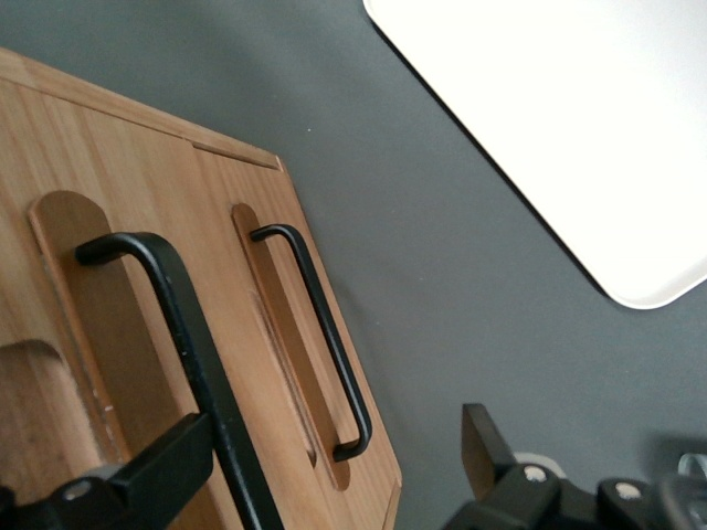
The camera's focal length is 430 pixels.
[request] At what distance from the camera does the spot at (x=56, y=141) appear?
[a] 11.3 cm
[b] 16.8 cm
[reply] [b] 16.8 cm
[request] Does the spot at (x=487, y=231) appear deeper in the image than the spot at (x=273, y=241)?
[a] No
[b] Yes
[reply] [b] Yes
[request] Work out how far the spot at (x=223, y=73) is from the spot at (x=600, y=331).
[a] 30.1 cm
[b] 61.0 cm
[c] 42.8 cm
[reply] [c] 42.8 cm
[request] what is distance of the spot at (x=445, y=448) to the camera
[a] 23.0 cm
[b] 74.8 cm
[c] 12.7 cm
[d] 41.5 cm
[reply] [d] 41.5 cm
[request] Estimate depth: the spot at (x=223, y=73).
[a] 72.2 cm
[b] 41.9 cm
[c] 214.3 cm
[d] 124.4 cm
[reply] [b] 41.9 cm
[request] Is it more than 30 cm from the camera to the spot at (x=600, y=331)?
[a] Yes
[b] No
[reply] [a] Yes
[request] If I'm looking through this camera, how far away is the spot at (x=472, y=175)?
[a] 80.7 cm
[b] 37.9 cm
[reply] [b] 37.9 cm
[request] How far from the spot at (x=56, y=141) is the spot at (x=472, y=175)?
[a] 30.7 cm
[b] 14.2 cm
[reply] [a] 30.7 cm
